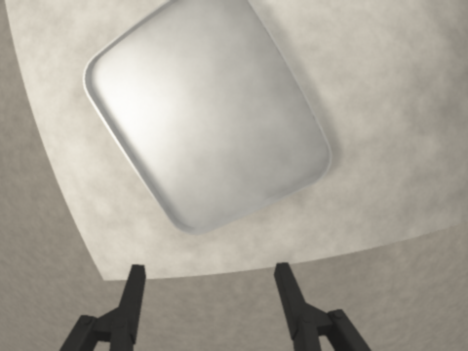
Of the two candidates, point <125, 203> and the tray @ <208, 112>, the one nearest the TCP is the tray.
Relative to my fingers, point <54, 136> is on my left.
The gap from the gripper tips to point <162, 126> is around 29 centimetres.
